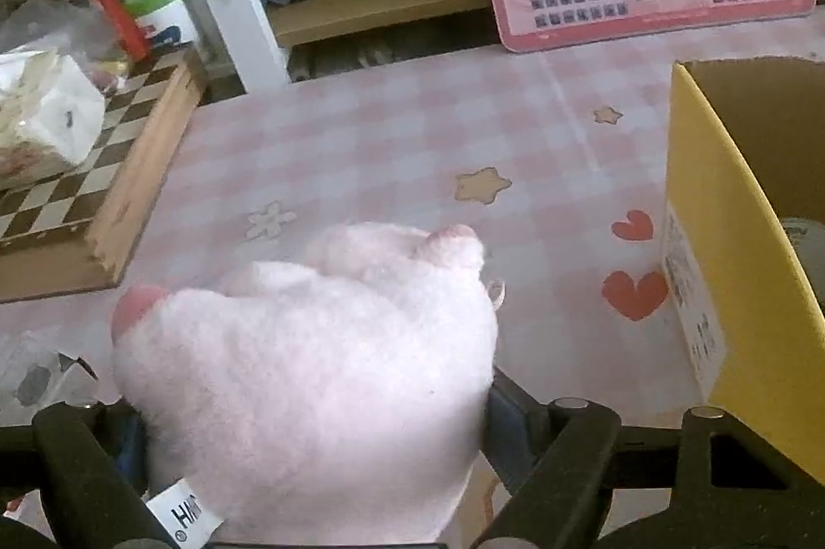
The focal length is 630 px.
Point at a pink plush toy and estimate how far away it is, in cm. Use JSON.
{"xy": [314, 398], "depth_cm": 10.1}
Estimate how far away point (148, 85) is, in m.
0.547
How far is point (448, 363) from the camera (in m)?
0.111
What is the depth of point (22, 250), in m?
0.410
